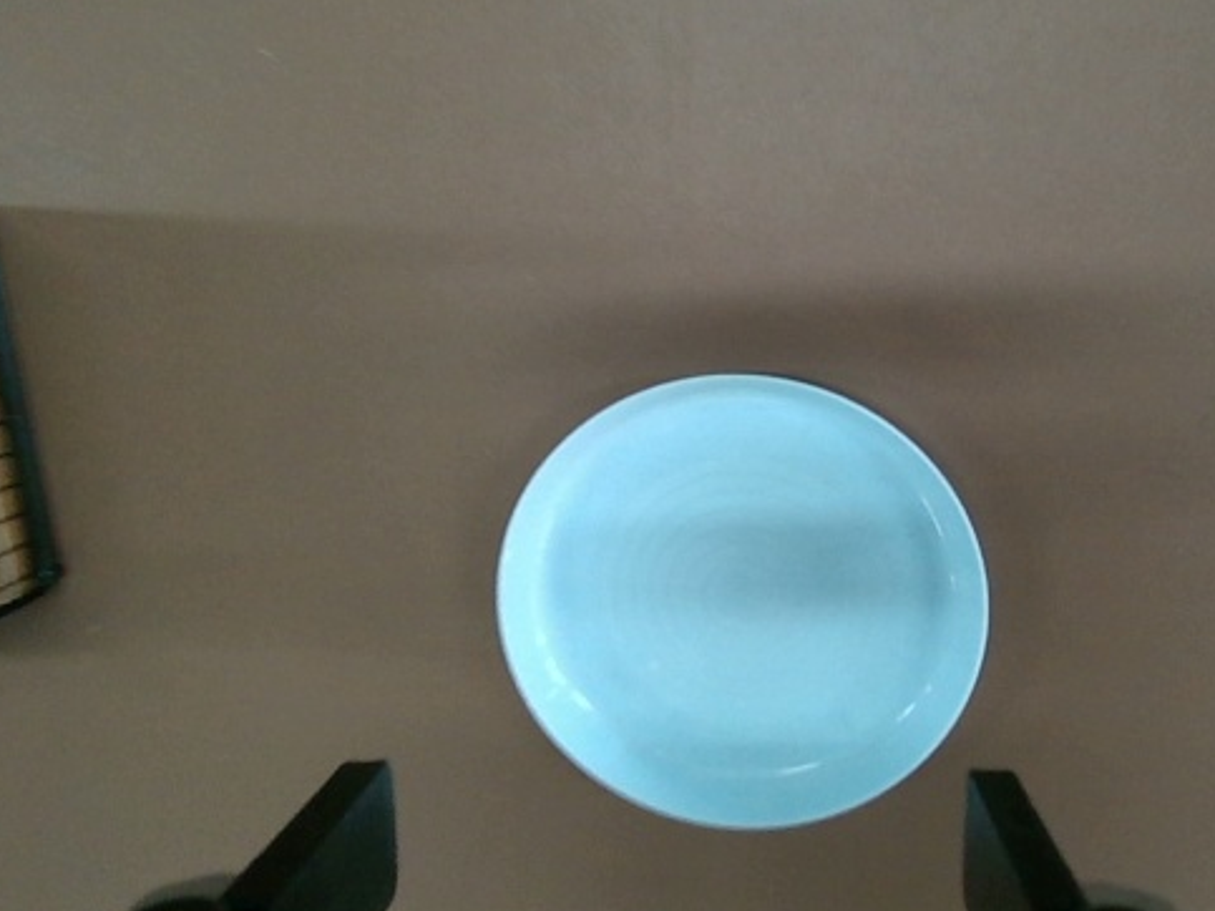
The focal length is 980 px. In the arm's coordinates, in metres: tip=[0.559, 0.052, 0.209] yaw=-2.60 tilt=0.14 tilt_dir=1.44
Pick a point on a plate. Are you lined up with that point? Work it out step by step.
Plate: pixel (743, 580)
Going straight down, the gripper lands at: (768, 472)
Gap right in the image ≈ -0.010 m
Gap up in the image ≈ -0.044 m
Image right, in the arm's axes = (cos(yaw), sin(yaw)) = (cos(-2.60), sin(-2.60)) = (-0.857, -0.516)
Image up, in the arm's axes = (-sin(yaw), cos(yaw)) = (0.516, -0.857)
Move = gap right · image right + gap up · image up = -0.010 · (-0.857, -0.516) + (-0.044) · (0.516, -0.857) = (-0.014, 0.043) m
New position = tip + move = (0.559, 0.052) + (-0.014, 0.043) = (0.545, 0.095) m
Length of the move = √((-0.014)² + 0.043²) = 0.045 m
Lined up (within 0.02 m)? 0.045 ≥ 0.02, so no
